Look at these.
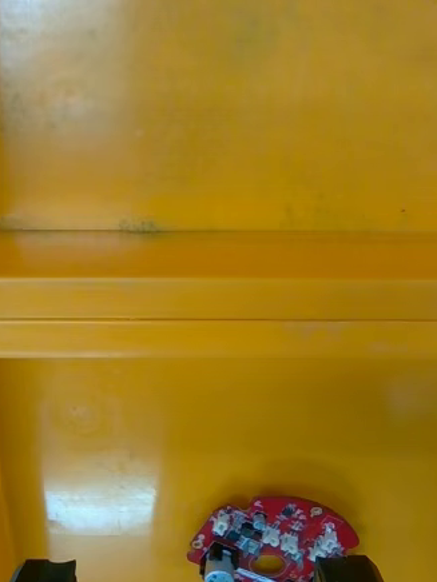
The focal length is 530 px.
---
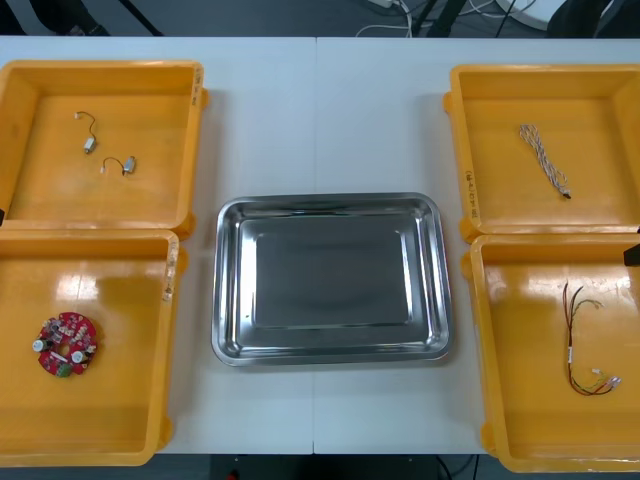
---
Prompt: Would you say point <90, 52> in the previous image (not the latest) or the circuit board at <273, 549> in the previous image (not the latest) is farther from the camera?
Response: circuit board at <273, 549> in the previous image (not the latest)

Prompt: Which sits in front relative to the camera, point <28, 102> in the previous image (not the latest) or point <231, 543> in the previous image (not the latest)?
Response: point <28, 102> in the previous image (not the latest)

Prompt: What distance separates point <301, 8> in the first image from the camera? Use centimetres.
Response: 21.5

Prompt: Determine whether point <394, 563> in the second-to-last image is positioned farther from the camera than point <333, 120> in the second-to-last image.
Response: Yes

